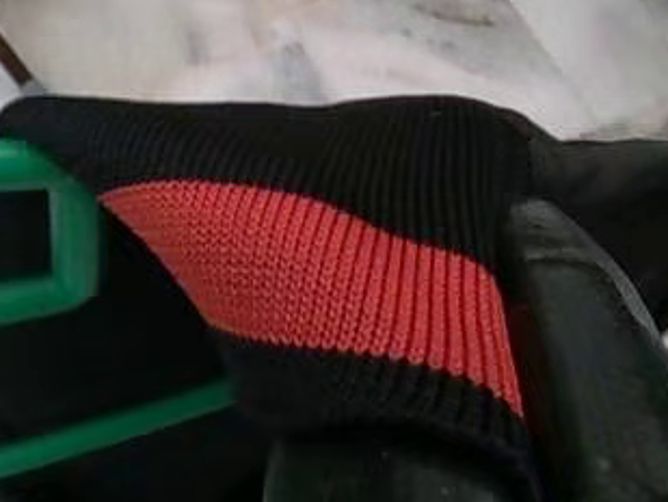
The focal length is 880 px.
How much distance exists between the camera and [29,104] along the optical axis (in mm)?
106

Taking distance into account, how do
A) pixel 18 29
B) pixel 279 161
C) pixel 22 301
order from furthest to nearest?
1. pixel 18 29
2. pixel 22 301
3. pixel 279 161

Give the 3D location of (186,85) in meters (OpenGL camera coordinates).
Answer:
(-0.165, 0.187, -0.971)

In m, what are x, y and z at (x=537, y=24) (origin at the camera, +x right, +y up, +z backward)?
(0.259, 0.288, -1.091)

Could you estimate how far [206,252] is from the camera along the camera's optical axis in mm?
71

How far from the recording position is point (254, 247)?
6.9cm

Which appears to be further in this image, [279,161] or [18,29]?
[18,29]

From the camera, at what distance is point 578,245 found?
0.07m

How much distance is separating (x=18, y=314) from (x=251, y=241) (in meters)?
0.06

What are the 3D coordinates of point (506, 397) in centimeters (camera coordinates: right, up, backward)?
(1.2, -1.0, -6.0)

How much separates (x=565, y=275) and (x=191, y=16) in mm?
997

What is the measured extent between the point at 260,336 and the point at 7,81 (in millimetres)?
959

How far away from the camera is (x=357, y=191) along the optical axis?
0.07 meters

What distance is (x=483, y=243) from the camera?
0.07 m

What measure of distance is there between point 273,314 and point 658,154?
3.20 inches

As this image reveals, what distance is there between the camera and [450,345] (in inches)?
2.40

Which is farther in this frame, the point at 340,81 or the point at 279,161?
the point at 340,81

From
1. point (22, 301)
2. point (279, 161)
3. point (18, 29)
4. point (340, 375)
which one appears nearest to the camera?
point (340, 375)

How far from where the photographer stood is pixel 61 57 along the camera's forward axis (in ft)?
3.14

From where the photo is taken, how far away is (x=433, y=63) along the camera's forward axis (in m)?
1.04

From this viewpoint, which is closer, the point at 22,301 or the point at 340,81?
the point at 22,301

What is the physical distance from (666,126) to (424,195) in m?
1.07

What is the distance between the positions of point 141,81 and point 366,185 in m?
0.93
